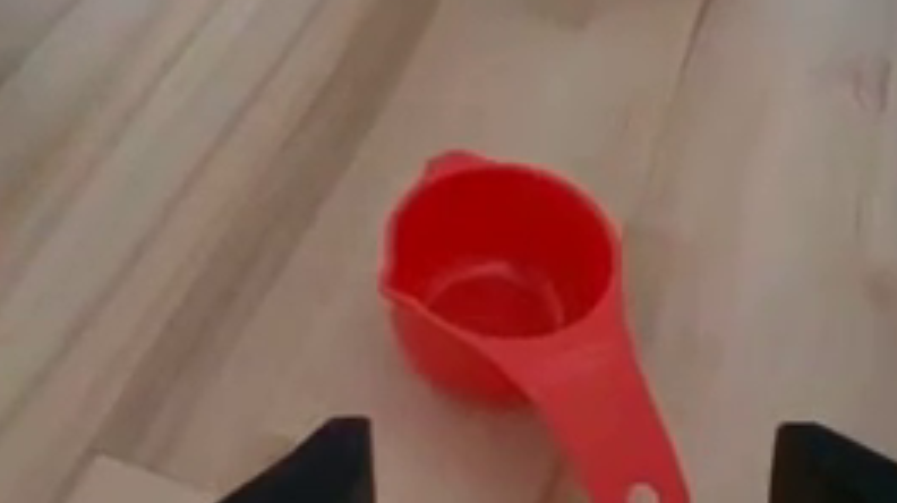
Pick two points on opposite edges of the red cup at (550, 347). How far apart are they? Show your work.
Physical span ≈ 6.7 cm
Edge pixels: (432, 381), (625, 327)
Span in the image = √((625 − 432)² + (381 − 327)²) = 200 px
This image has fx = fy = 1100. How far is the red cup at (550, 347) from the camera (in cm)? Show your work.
Depth = focal length × physical span / span in the image = 1100 × 6.7 / 200 = 36.9 cm
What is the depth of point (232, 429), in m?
0.359
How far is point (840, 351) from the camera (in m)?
0.406
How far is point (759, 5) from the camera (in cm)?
53.2
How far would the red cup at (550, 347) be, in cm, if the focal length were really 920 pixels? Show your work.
Depth = focal length × physical span / span in the image = 920 × 6.7 / 200 = 30.8 cm
